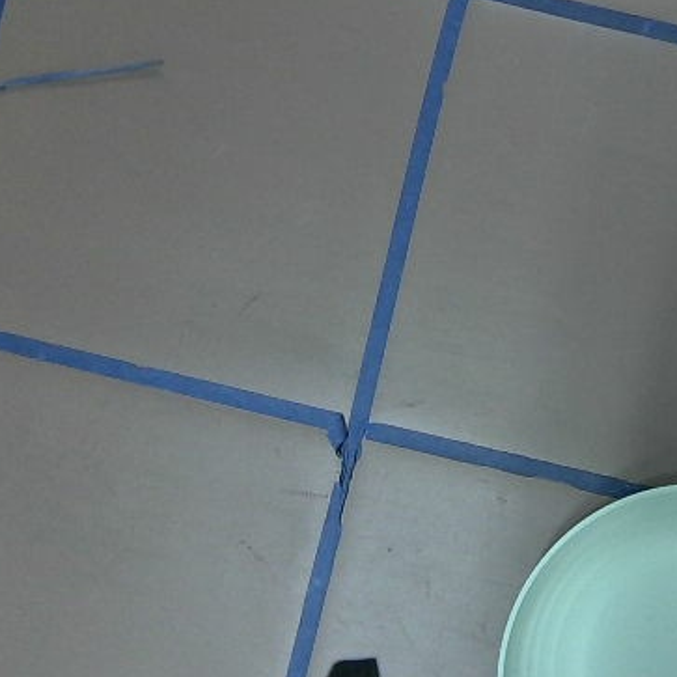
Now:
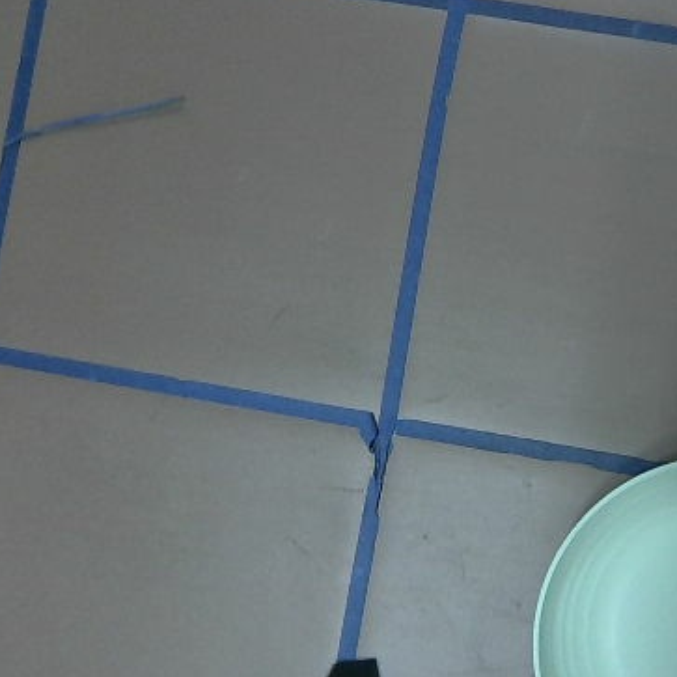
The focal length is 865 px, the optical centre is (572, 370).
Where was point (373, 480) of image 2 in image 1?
[339, 485]
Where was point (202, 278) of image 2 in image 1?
[167, 258]
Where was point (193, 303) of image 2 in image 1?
[155, 284]
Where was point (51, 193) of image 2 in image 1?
[8, 155]
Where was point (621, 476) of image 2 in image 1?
[602, 498]
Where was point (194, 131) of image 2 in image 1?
[169, 100]
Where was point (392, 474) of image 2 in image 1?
[359, 481]
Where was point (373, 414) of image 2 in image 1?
[343, 416]
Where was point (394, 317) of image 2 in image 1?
[371, 314]
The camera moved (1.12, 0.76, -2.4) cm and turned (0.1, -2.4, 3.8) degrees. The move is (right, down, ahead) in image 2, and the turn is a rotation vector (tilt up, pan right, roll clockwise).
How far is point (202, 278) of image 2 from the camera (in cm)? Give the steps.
In image 1: (167, 258)
Lens distortion: small
With the camera's turn undone = (167, 258) rotated by (-0.1, 2.4, -3.8) degrees = (204, 287)
Shift in y = 287 − 278 = 9 px, too small to triangulate
Depth by eye ≈ 48.8 cm
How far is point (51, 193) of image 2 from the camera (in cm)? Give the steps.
In image 1: (8, 155)
Lens distortion: small
With the camera's turn undone = (8, 155) rotated by (-0.1, 2.4, -3.8) degrees = (46, 198)
Shift in x = 46 − 51 = -5 px, too small to triangulate
Depth by eye ≈ 49.3 cm
